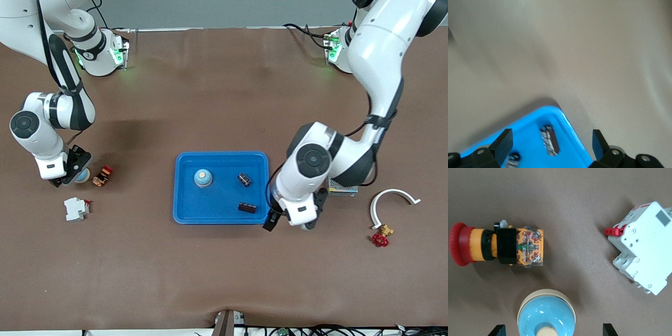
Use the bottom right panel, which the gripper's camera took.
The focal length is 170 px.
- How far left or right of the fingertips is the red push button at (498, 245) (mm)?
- Left by 45 millimetres.
